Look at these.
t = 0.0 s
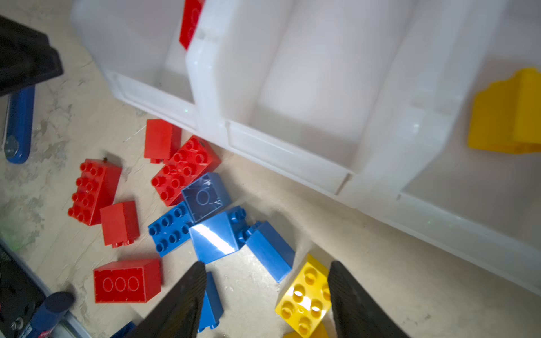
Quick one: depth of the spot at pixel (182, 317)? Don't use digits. seventy-two millimetres
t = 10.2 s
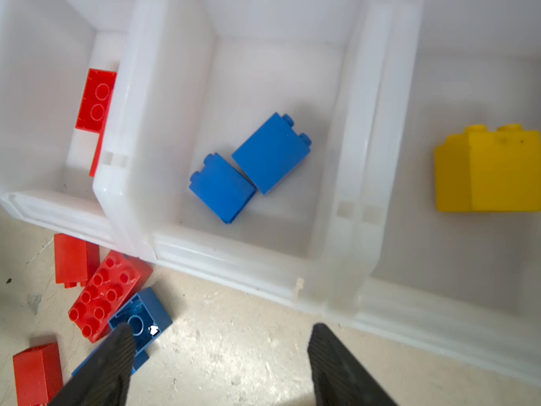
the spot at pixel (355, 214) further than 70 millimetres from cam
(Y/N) Y
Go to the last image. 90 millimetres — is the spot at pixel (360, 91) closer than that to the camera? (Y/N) N
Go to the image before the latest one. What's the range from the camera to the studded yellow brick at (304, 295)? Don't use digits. one hundred fifty millimetres
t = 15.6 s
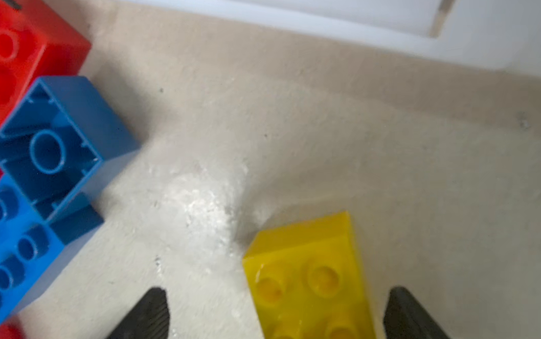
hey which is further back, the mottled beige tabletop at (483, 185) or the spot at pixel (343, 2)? the mottled beige tabletop at (483, 185)
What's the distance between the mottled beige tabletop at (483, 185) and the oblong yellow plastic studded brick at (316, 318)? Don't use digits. sixty millimetres
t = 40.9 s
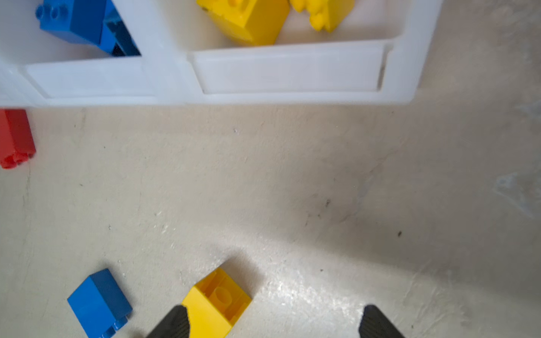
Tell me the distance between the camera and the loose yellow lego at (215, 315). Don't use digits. one hundred forty-three millimetres
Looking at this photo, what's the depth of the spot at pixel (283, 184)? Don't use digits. one hundred sixty-five millimetres
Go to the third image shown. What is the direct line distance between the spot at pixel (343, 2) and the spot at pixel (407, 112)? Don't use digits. forty-seven millimetres
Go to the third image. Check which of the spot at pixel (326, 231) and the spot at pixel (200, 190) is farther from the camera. the spot at pixel (200, 190)
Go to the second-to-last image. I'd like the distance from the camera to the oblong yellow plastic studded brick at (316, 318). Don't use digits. one hundred two millimetres
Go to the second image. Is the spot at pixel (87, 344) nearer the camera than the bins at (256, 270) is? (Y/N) N
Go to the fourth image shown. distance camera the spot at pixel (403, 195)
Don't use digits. one hundred forty-five millimetres
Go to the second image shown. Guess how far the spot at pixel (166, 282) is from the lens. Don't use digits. two hundred six millimetres
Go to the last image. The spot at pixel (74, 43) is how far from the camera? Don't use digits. one hundred ninety-six millimetres
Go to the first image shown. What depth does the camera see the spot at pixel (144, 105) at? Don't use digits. one hundred seventy-five millimetres
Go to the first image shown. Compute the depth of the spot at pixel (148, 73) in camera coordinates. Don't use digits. two hundred six millimetres
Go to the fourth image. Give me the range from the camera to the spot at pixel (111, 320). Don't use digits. one hundred eighty-six millimetres
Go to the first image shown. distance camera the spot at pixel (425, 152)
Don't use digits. eighty-seven millimetres
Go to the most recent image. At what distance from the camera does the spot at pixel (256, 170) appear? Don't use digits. one hundred seventy millimetres
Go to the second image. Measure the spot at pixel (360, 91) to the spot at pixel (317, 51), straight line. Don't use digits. ninety-nine millimetres
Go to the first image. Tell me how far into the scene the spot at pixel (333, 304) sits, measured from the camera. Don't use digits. eighty-eight millimetres
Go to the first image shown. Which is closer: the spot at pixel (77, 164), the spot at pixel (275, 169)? the spot at pixel (275, 169)
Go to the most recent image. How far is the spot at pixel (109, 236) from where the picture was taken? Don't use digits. two hundred six millimetres
